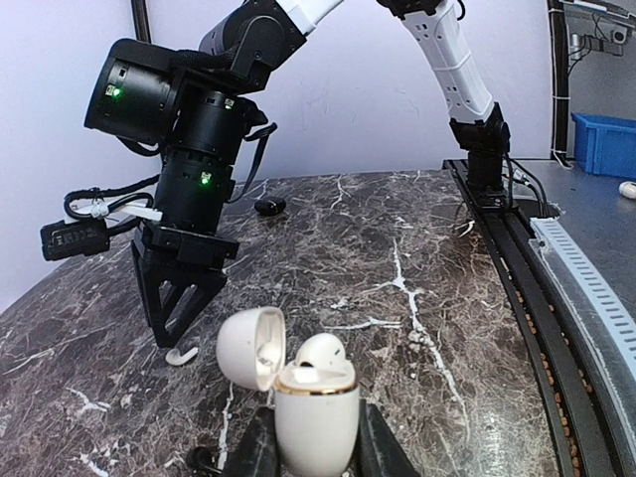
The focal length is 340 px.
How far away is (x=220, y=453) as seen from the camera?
0.198 m

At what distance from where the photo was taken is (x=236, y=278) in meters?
0.405

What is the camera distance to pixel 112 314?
364 mm

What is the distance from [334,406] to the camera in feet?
0.236

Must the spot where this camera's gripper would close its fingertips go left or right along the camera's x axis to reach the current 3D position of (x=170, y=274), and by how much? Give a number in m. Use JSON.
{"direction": "left", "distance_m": 0.101}

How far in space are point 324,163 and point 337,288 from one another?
517 mm

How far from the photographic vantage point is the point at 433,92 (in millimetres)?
679

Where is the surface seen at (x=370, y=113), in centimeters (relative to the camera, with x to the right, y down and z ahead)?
(13.8, -28.9, 73.8)

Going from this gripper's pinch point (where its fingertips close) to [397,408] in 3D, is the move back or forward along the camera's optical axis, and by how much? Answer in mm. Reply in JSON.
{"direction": "forward", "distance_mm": 122}

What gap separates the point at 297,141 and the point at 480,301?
0.622 metres

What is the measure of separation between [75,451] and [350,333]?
0.860 feet

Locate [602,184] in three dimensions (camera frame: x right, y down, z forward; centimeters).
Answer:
(58.3, -11.0, 49.8)

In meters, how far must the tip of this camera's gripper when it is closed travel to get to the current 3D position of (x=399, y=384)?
0.165

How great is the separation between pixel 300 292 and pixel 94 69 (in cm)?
71.2

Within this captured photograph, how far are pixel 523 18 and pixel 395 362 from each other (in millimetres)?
769

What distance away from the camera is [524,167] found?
24.53 inches

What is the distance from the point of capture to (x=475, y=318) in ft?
0.923

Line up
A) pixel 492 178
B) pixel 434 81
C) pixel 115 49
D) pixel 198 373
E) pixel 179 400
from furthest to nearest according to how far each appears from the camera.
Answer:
pixel 434 81 > pixel 492 178 > pixel 198 373 > pixel 179 400 > pixel 115 49

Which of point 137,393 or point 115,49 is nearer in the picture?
point 115,49

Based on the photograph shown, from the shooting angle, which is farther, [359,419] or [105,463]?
[105,463]

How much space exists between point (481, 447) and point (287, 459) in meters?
0.172

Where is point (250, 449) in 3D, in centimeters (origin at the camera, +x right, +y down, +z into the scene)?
(-1.4, 4.9, 6.9)

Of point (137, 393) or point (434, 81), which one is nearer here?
point (137, 393)

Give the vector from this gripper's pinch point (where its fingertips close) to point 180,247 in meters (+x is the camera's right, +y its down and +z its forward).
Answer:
(-0.089, -0.049, 0.125)

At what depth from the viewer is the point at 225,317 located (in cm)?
33.9

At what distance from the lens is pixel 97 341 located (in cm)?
32.0

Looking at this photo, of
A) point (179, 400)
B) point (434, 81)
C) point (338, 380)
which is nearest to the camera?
point (338, 380)
